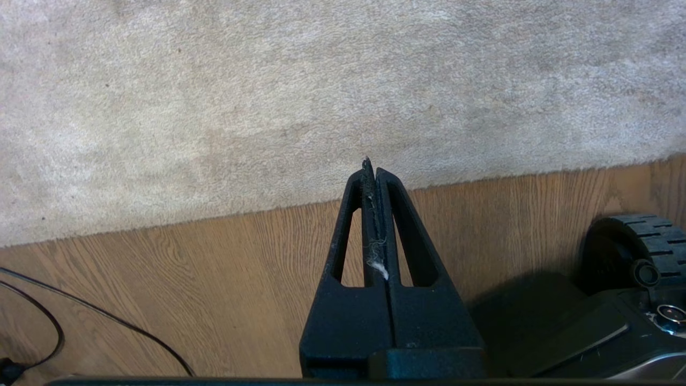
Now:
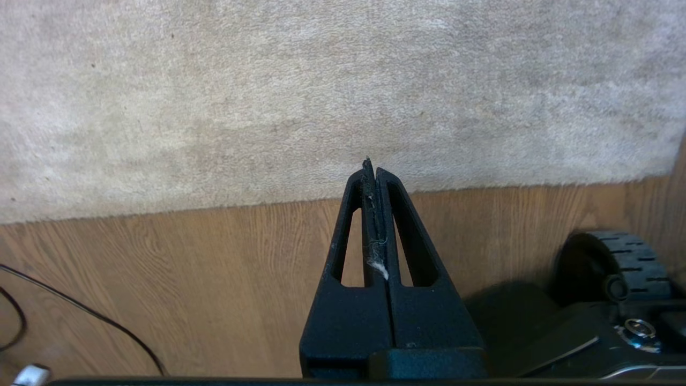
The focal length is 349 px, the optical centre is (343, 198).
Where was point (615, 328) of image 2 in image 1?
[646, 315]
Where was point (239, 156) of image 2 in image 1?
[251, 163]
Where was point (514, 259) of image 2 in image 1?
[536, 248]
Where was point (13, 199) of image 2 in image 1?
[43, 218]
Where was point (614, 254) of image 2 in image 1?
[641, 238]
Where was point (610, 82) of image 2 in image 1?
[625, 60]
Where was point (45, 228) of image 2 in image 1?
[74, 243]
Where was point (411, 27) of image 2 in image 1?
[413, 21]
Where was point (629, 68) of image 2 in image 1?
[646, 43]
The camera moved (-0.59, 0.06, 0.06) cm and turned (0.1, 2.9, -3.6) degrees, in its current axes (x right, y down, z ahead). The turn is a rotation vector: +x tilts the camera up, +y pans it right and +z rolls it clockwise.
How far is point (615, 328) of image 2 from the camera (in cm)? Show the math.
In image 1: (646, 315)
Lens distortion: small
Corrected for the turn = (646, 315) rotated by (-0.1, -2.9, 3.6) degrees = (609, 328)
Shift in x = 609 - 615 = -6 px, too small to triangulate
Estimated depth ≈ 33.8 cm
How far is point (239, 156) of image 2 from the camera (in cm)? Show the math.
In image 1: (251, 163)
Lens distortion: small
Corrected for the turn = (251, 163) rotated by (-0.1, -2.9, 3.6) degrees = (234, 157)
Shift in x = 234 - 239 = -5 px, too small to triangulate
Estimated depth ≈ 48.0 cm
